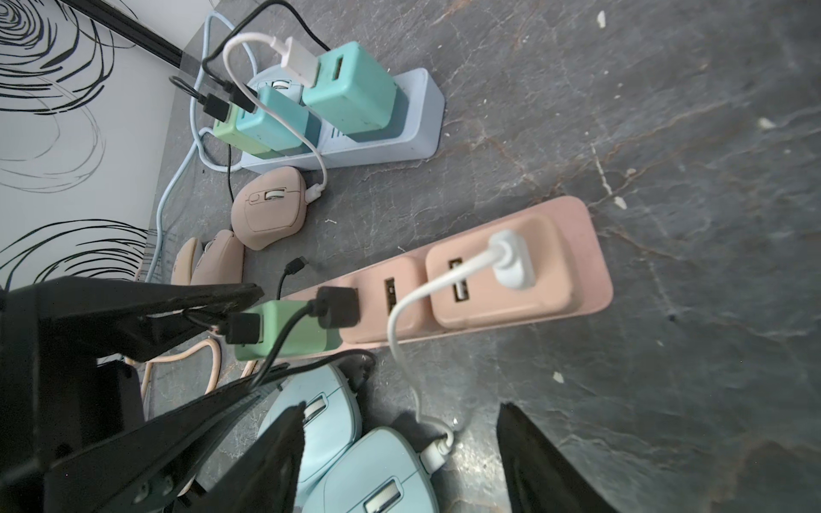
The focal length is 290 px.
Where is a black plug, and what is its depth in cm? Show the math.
Pixel: (335, 303)
Edge pixels: (313, 307), (358, 307)
Apparent size = 358 - 313 = 45 px
Real size ≈ 1.7 cm
Distance from the camera = focal length · real size / apparent size = 290 · 1.7 / 45 = 11.0 cm
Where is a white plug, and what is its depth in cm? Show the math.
Pixel: (514, 271)
Edge pixels: (502, 230), (519, 289)
Apparent size = √((519 - 502)² + (289 - 230)²) = 61 px
Real size ≈ 1.3 cm
Distance from the camera = focal length · real size / apparent size = 290 · 1.3 / 61 = 6.2 cm
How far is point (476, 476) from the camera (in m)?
0.144
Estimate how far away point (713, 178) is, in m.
0.111
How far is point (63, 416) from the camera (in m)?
0.109
